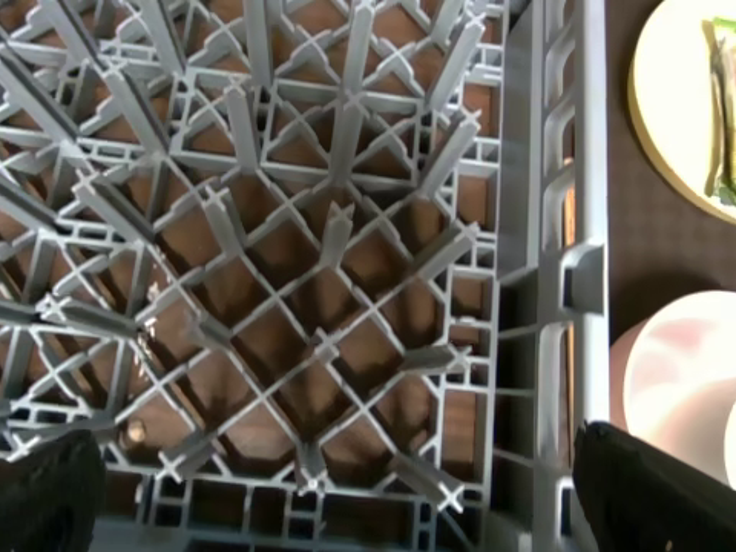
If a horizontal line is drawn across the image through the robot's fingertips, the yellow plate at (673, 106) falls above it.
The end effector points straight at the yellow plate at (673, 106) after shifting 228 millimetres right and 30 millimetres up.
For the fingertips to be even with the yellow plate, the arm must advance 275 millimetres.
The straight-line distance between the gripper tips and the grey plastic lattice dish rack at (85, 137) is 269 millimetres.
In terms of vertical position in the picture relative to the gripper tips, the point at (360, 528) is further down.
